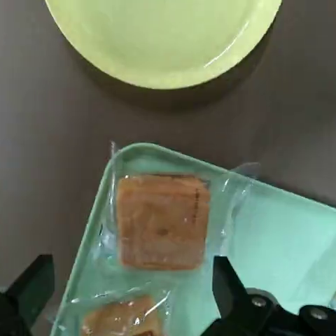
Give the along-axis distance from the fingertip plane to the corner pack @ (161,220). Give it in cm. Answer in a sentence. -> To be level with the corner pack @ (161,220), the gripper must still advance 5.6 cm.
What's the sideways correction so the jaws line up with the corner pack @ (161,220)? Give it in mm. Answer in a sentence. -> To line the gripper up with the corner pack @ (161,220), it needs to move 17 mm right.
